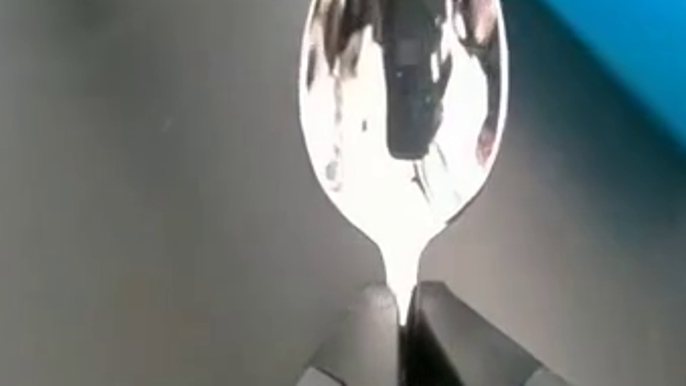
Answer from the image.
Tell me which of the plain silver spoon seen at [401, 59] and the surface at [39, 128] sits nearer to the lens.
plain silver spoon seen at [401, 59]
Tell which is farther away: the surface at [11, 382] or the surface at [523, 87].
surface at [523, 87]
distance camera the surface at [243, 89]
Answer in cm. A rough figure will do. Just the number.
23
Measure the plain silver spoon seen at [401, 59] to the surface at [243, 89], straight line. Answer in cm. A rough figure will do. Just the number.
12
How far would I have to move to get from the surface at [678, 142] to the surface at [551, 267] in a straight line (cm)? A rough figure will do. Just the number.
7
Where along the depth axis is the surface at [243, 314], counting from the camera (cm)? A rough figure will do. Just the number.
19
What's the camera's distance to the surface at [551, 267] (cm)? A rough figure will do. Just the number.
20
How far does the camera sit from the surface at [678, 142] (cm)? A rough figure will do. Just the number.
22
